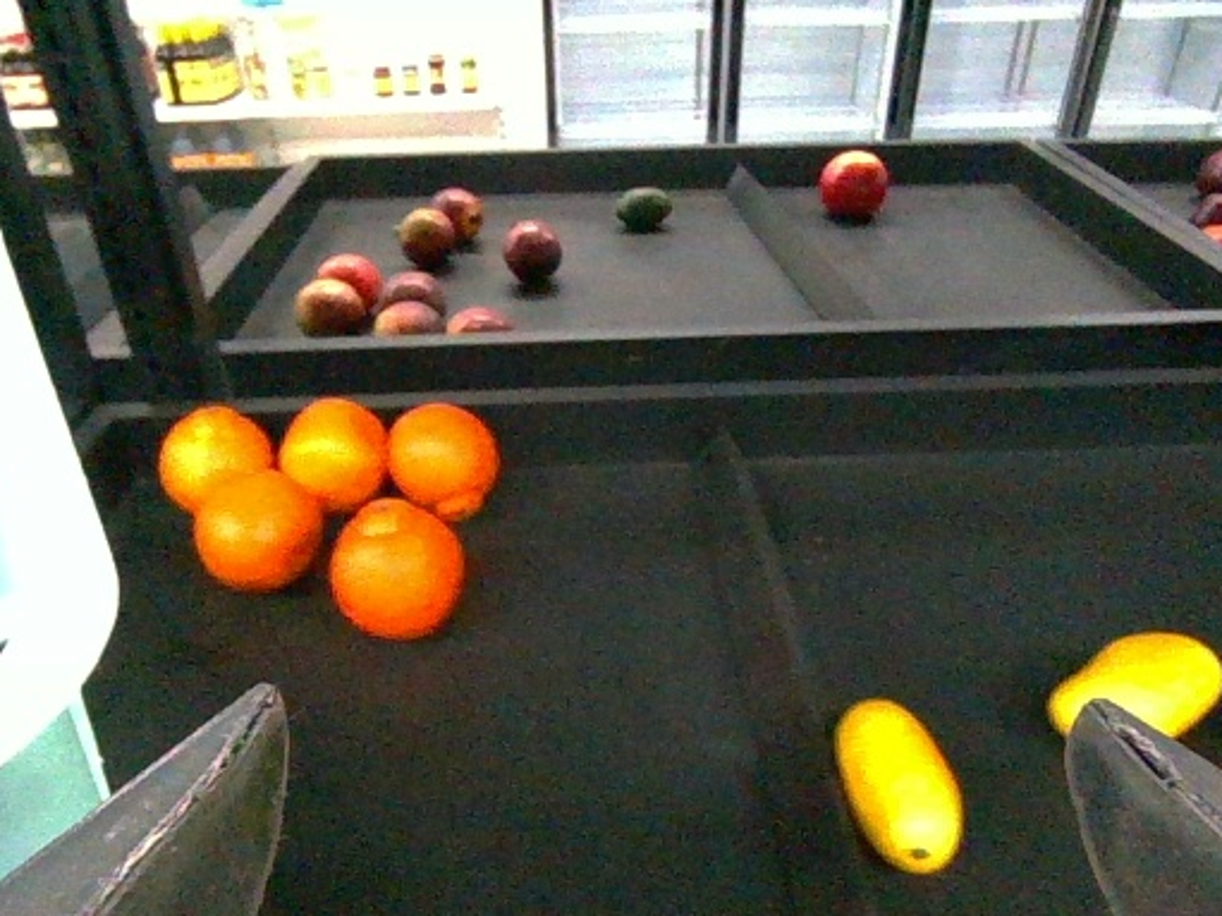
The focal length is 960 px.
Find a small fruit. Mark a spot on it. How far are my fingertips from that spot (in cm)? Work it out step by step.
Where the fingertips would meet: at (673, 727), depth ≈ 10.0 cm
Small fruit: at (897, 778), depth ≈ 52.2 cm
Forward = object depth - fingertip depth = 52.2 - 10.0 = 42.2 cm
Right of the fingertips ≈ 15.7 cm
Down from the fingertips ≈ 12.3 cm
Straight-line distance = √(forward² + right² + down²) = √(42.2² + 15.7² + 12.3²) = 46.7 cm
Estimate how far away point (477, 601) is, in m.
0.714
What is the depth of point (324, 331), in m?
0.952
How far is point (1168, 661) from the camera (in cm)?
57.8
